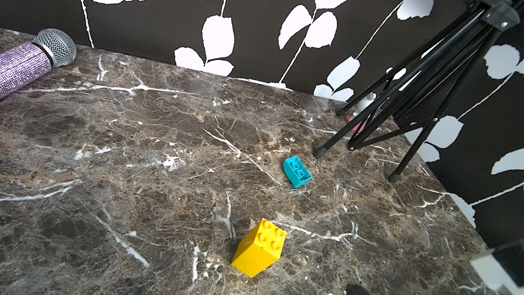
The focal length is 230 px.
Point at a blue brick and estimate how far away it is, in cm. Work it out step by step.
Location: (297, 172)
Edges: (289, 158), (304, 184)
Size in the image = √((304 − 289)² + (184 − 158)²) = 30 px
True size ≈ 5.3 cm
Depth = focal length × true size ÷ size in the image = 230 × 5.3 ÷ 30 = 40.6 cm
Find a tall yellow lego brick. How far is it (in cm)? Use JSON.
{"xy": [258, 254], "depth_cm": 25.0}
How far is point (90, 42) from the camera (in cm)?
45.0
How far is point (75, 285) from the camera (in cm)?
22.8
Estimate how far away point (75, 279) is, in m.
0.23
